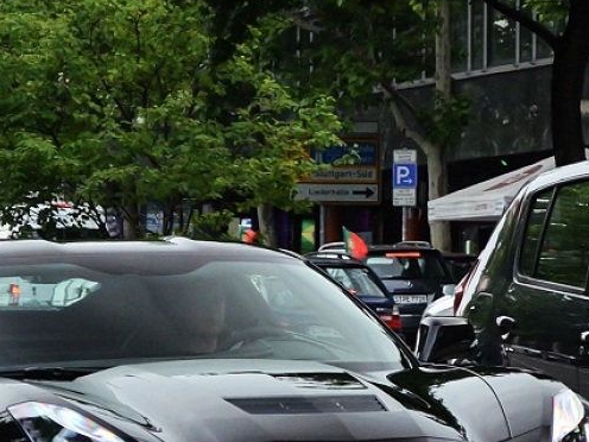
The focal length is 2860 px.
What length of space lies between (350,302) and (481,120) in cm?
4725

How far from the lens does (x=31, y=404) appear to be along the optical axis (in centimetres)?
774

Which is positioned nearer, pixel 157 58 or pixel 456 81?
pixel 157 58

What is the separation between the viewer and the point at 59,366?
8.43m

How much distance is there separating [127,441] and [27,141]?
78.1 ft

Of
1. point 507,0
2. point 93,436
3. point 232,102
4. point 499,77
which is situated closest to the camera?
point 93,436

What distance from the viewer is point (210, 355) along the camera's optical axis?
338 inches

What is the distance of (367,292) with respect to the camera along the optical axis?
1314 inches

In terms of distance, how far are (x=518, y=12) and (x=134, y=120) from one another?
465cm

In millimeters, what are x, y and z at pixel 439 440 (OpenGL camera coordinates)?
(392, -590, -7698)

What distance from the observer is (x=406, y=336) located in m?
33.6

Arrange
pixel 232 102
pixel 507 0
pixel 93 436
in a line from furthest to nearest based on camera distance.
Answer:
pixel 232 102
pixel 507 0
pixel 93 436

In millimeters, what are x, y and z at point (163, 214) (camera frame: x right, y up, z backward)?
(-1525, 75, -33377)

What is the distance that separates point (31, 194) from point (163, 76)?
2.10m

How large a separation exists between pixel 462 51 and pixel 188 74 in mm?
23397

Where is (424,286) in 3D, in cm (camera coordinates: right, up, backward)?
(168, -85, -3708)

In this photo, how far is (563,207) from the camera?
41.9 feet

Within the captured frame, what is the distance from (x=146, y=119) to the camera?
31846 millimetres

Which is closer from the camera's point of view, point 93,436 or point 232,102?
point 93,436

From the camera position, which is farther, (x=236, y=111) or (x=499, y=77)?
(x=499, y=77)

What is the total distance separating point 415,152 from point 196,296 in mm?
42103

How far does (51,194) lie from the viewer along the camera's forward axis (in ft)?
105

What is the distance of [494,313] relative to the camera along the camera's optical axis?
1298 centimetres
